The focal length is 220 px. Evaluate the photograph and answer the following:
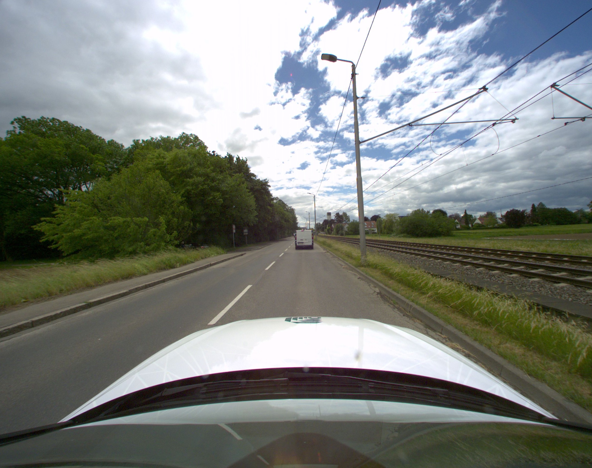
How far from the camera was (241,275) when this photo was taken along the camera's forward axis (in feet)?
29.0

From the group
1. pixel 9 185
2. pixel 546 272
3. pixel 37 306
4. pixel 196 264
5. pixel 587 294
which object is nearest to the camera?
pixel 587 294

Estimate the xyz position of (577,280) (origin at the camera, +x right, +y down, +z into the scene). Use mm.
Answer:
(7143, 1219, 5693)

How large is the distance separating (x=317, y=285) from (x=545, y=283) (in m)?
6.13

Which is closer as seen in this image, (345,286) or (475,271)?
(345,286)

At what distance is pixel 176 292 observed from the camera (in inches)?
257

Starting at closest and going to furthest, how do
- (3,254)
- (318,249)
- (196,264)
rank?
1. (196,264)
2. (318,249)
3. (3,254)

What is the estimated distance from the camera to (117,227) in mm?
16677

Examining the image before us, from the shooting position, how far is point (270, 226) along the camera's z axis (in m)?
54.7

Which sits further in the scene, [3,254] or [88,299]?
[3,254]

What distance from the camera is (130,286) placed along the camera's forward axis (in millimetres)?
7347

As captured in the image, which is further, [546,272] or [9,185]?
[9,185]

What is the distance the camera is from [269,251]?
2104cm

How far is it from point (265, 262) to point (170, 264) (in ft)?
16.3

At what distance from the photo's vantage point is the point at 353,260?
11.3 m

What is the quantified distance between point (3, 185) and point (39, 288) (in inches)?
1582

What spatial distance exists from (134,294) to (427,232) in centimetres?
7461

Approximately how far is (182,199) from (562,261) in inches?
995

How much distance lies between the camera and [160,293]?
663 centimetres

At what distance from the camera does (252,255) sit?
60.4 ft

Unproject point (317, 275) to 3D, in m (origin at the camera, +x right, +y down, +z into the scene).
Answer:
(0.65, 1.55, 8.26)

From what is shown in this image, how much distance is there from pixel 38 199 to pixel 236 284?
138 feet

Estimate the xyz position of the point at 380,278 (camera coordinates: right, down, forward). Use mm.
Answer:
(2403, 1353, 6624)
